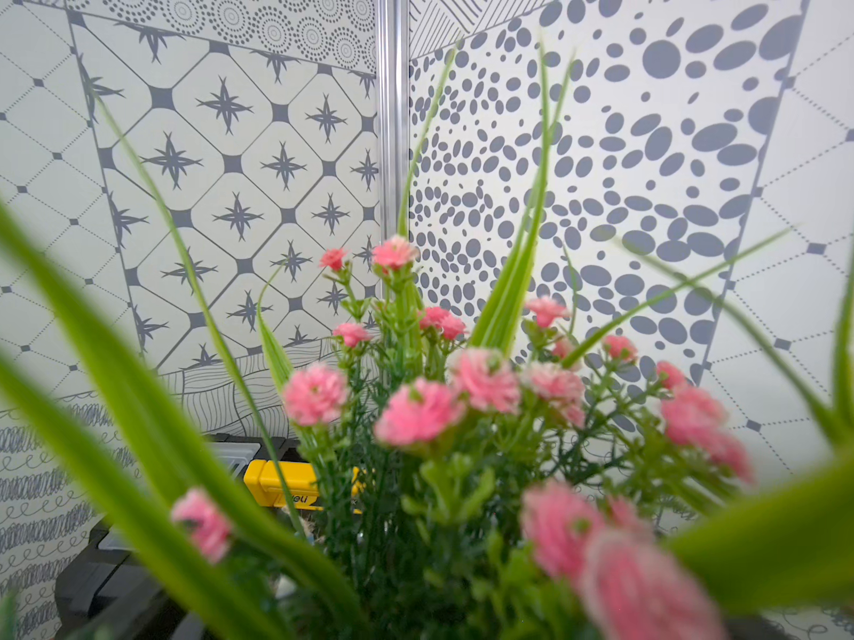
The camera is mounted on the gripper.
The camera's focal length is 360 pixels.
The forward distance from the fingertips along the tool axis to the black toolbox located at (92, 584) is 10.0 cm.
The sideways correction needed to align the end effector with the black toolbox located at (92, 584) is 25.8 cm left.
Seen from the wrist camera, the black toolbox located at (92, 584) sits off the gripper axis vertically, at 21.9 cm down.
